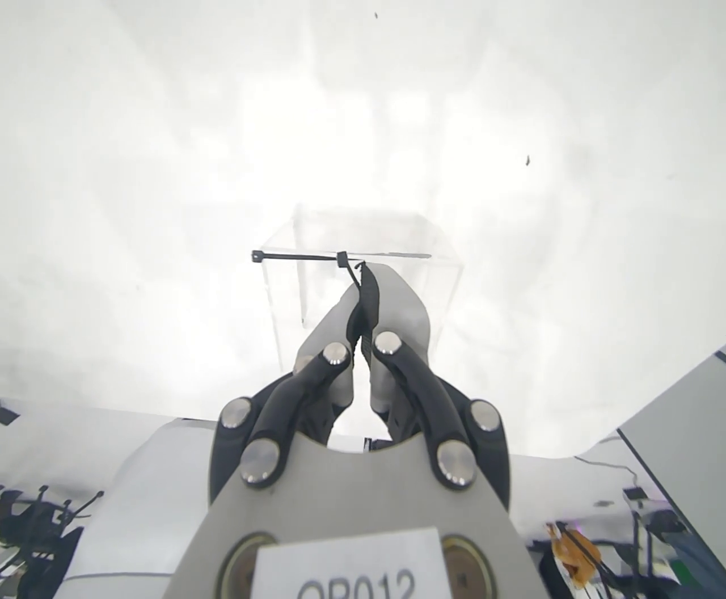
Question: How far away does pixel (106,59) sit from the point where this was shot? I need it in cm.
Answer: about 10.9 centimetres

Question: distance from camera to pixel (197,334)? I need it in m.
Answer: about 0.203 metres

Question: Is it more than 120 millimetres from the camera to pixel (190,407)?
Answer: yes

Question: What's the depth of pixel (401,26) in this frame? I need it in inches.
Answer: about 4.0 inches

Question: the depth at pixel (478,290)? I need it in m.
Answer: about 0.171 metres

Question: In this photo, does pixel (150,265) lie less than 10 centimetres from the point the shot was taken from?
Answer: no

